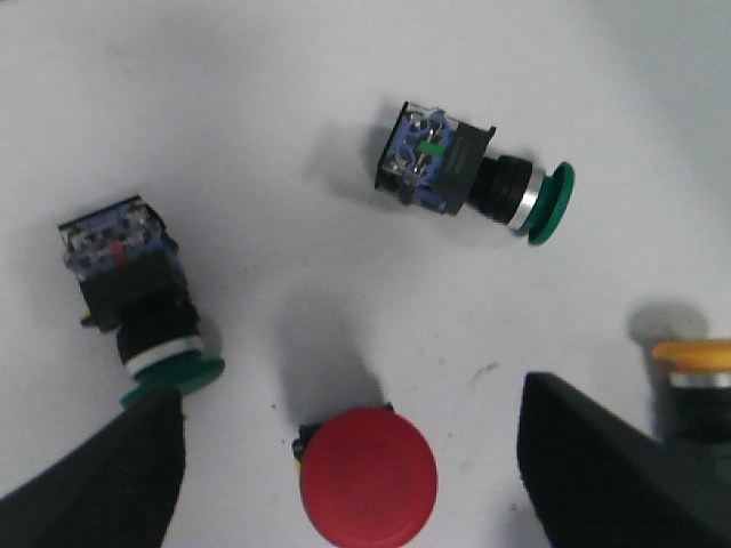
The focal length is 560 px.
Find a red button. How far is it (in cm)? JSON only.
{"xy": [369, 467], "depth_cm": 14.2}
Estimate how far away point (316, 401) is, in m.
0.235
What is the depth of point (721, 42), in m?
0.292
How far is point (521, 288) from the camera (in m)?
0.253
